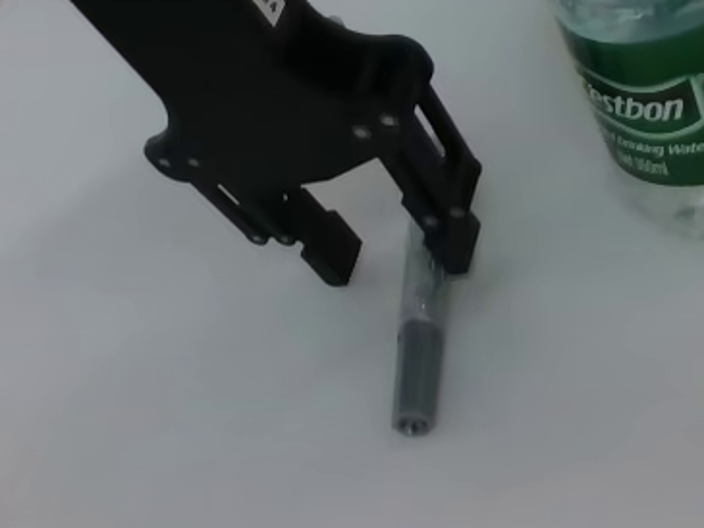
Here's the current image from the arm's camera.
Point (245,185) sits 32.0 centimeters from the camera.
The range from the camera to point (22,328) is 43.3 centimeters.
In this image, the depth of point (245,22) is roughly 27.0 centimeters.
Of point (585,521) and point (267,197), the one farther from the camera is point (267,197).
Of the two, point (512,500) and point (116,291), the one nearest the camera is point (512,500).
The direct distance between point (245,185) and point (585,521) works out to 12.5 centimeters.
